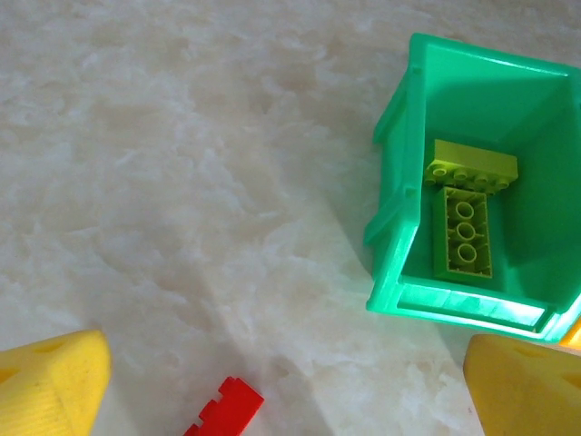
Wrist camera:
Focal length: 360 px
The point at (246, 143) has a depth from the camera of 28.8 cm.
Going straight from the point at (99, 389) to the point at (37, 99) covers 28.5 cm.
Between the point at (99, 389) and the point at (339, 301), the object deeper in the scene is the point at (339, 301).
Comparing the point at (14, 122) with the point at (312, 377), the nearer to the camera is the point at (312, 377).
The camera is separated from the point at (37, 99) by 28.6 cm.
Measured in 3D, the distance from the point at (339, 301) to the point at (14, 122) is 28.4 cm.
